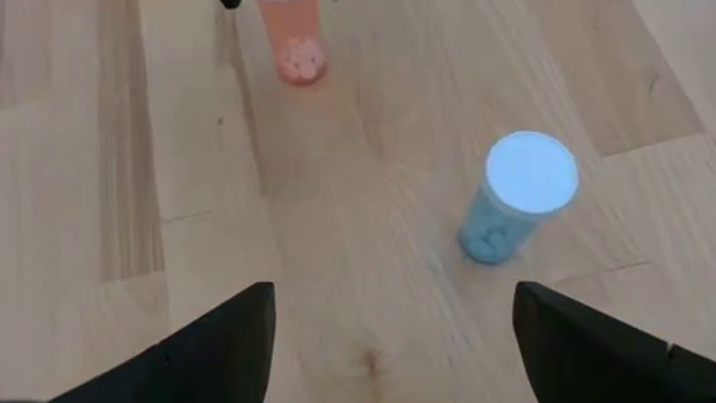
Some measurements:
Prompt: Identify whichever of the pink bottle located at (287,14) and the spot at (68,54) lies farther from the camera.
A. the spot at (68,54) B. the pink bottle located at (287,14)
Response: A

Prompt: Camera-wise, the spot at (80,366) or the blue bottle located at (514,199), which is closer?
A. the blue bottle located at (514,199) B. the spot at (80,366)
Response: A

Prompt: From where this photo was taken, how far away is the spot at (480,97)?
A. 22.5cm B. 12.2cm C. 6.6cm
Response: A

